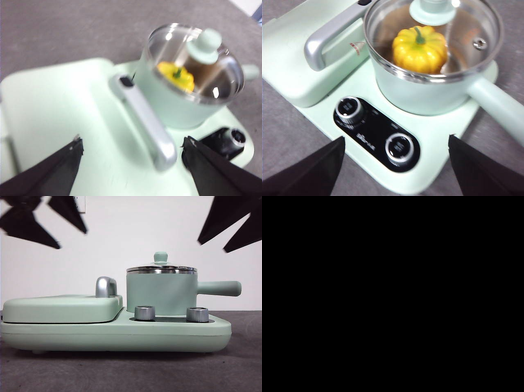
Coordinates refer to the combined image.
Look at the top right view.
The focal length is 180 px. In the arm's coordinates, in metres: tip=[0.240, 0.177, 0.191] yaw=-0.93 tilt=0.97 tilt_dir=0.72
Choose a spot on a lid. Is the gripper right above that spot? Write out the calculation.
Lid: at (433, 12)
Where the gripper would land: (405, 177)
Offset right in the image ≈ 0.037 m
Offset up in the image ≈ 0.137 m
Image right, in the arm's axes = (cos(yaw), sin(yaw)) = (cos(-0.93), sin(-0.93)) = (0.598, -0.802)
Image up, in the arm's axes = (-sin(yaw), cos(yaw)) = (0.802, 0.598)
Move = offset right × image right + offset up × image up = 0.037 × (0.598, -0.802) + 0.137 × (0.802, 0.598) = (0.132, 0.052) m
Target = tip + move = (0.240, 0.177) + (0.132, 0.052) = (0.372, 0.229) m
Length of the move = √(0.132² + 0.052²) = 0.142 m
Lined up (within 0.02 m)? 0.142 ≥ 0.02, so no
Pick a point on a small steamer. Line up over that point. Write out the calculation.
Small steamer: at (425, 91)
Where the gripper would land: (405, 177)
Offset right in the image ≈ 0.026 m
Offset up in the image ≈ 0.073 m
Image right, in the arm's axes = (cos(yaw), sin(yaw)) = (cos(-0.93), sin(-0.93)) = (0.598, -0.802)
Image up, in the arm's axes = (-sin(yaw), cos(yaw)) = (0.802, 0.598)
Move = offset right × image right + offset up × image up = 0.026 × (0.598, -0.802) + 0.073 × (0.802, 0.598) = (0.074, 0.023) m
Target = tip + move = (0.240, 0.177) + (0.074, 0.023) = (0.314, 0.200) m
Length of the move = √(0.074² + 0.023²) = 0.077 m
Already lined up (within 0.02 m)? 0.077 ≥ 0.02, so no
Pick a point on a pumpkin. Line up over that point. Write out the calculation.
Pumpkin: at (419, 49)
Where the gripper would land: (405, 177)
Offset right in the image ≈ 0.025 m
Offset up in the image ≈ 0.150 m
Image right, in the arm's axes = (cos(yaw), sin(yaw)) = (cos(-0.93), sin(-0.93)) = (0.598, -0.802)
Image up, in the arm's axes = (-sin(yaw), cos(yaw)) = (0.802, 0.598)
Move = offset right × image right + offset up × image up = 0.025 × (0.598, -0.802) + 0.150 × (0.802, 0.598) = (0.135, 0.070) m
Target = tip + move = (0.240, 0.177) + (0.135, 0.070) = (0.375, 0.247) m
Length of the move = √(0.135² + 0.070²) = 0.152 m
Already lined up (within 0.02 m)? 0.152 ≥ 0.02, so no
